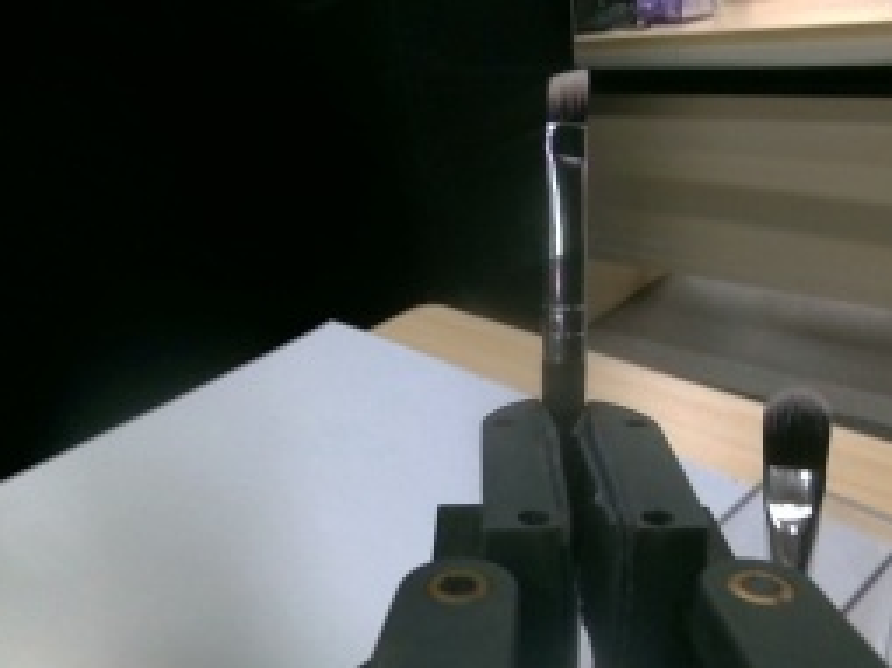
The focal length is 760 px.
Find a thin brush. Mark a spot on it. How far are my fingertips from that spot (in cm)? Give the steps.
Where the fingertips would meet: pixel (555, 462), depth ≈ 11.2 cm
Thin brush: pixel (799, 414), depth ≈ 23.1 cm
Forward = object depth - fingertip depth = 23.1 - 11.2 = 11.9 cm
Right of the fingertips ≈ 8.4 cm
Down from the fingertips ≈ -0.8 cm
Total distance = sqrt(forward^2 + right^2 + down^2) = sqrt(11.9^2 + 8.4^2 + (-0.8)^2) = 14.6 cm
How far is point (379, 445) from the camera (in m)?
0.481
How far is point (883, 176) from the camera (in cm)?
129.0
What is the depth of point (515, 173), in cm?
137.8
